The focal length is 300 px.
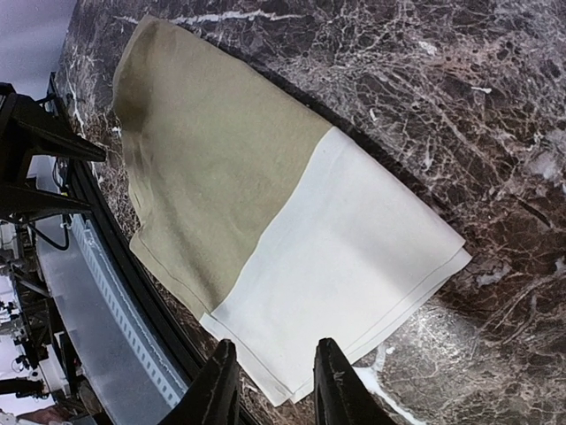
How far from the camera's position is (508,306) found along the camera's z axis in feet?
0.317

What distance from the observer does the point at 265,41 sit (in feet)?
0.506

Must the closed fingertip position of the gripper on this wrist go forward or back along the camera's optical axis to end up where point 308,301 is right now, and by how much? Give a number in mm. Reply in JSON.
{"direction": "forward", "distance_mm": 60}

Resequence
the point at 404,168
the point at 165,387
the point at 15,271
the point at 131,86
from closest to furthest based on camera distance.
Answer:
the point at 404,168 < the point at 131,86 < the point at 165,387 < the point at 15,271

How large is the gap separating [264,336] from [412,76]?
0.159 m

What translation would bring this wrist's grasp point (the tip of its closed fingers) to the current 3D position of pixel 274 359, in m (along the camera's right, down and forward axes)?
(-0.001, 0.036, 0.075)

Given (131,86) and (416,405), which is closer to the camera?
(416,405)

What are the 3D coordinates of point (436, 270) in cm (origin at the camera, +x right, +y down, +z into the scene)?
(6.7, 2.4, 11.2)

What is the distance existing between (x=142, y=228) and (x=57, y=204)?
7.6 cm

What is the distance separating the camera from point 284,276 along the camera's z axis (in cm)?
16.0

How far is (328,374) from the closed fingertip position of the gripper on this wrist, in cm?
2.8

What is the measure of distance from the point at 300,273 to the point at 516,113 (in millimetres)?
126

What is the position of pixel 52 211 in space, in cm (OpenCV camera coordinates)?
(-15.8, -0.1, 17.6)

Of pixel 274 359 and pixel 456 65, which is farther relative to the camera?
pixel 274 359

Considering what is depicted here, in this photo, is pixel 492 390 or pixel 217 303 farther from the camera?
pixel 217 303

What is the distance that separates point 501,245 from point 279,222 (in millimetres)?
107

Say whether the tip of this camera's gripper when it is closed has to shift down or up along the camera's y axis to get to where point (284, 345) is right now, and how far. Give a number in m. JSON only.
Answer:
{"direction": "down", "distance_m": 0.026}

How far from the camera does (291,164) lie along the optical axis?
0.477ft

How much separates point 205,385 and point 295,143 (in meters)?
0.108

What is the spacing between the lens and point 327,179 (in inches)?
5.30

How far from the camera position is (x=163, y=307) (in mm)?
253

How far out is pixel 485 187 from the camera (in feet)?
0.329

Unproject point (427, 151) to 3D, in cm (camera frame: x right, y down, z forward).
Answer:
(6.3, -2.5, 11.3)

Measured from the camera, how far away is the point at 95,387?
0.509m

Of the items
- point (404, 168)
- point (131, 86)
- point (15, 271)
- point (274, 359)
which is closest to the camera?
point (404, 168)

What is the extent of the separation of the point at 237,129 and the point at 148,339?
0.235 meters

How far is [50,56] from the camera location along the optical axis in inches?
18.16
